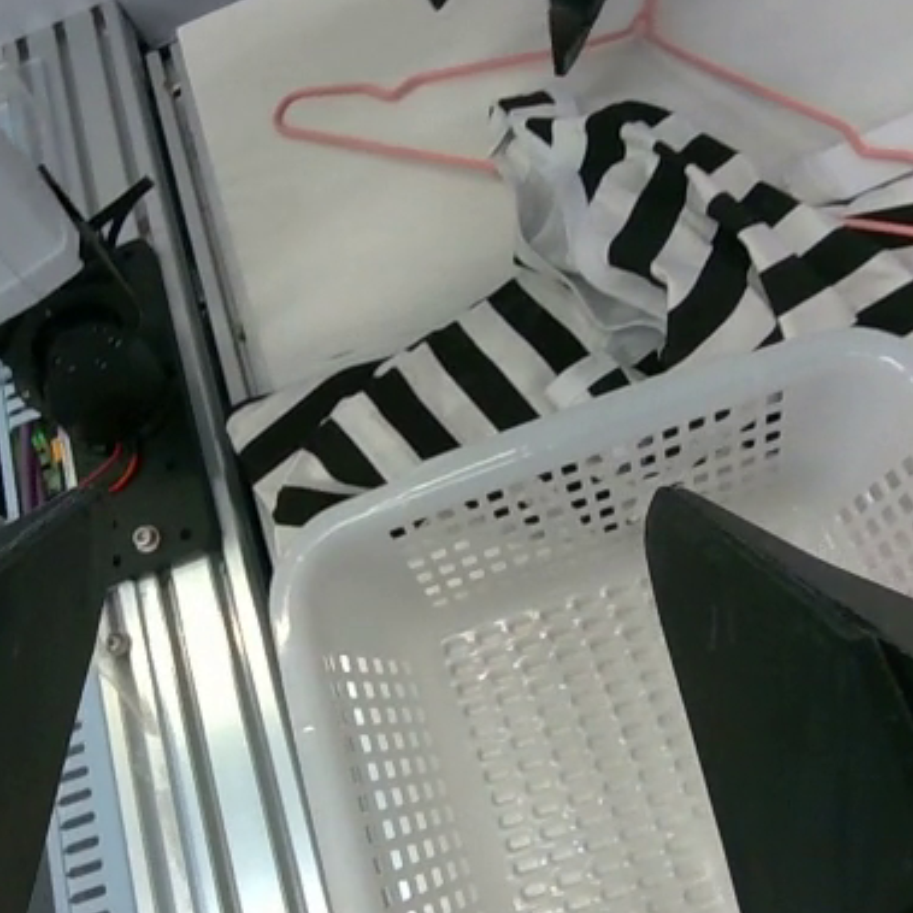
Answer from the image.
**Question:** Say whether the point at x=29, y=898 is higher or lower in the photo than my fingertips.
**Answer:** lower

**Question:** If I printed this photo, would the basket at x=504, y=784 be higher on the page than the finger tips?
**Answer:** no

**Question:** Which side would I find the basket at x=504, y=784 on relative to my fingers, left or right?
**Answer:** right

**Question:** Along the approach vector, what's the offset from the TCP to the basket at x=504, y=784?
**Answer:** roughly 5.0 cm

